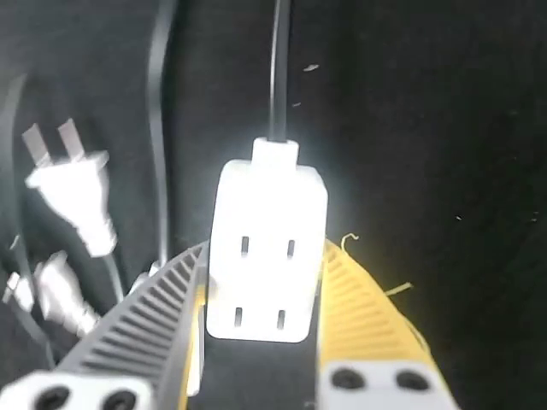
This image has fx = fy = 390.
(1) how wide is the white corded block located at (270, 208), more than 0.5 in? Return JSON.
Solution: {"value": true}
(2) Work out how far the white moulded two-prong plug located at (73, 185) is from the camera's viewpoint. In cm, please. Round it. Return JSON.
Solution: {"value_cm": 13}
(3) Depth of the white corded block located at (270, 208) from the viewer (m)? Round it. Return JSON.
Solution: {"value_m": 0.11}
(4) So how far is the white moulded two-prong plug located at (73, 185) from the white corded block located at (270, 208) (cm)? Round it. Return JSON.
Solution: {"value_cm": 7}
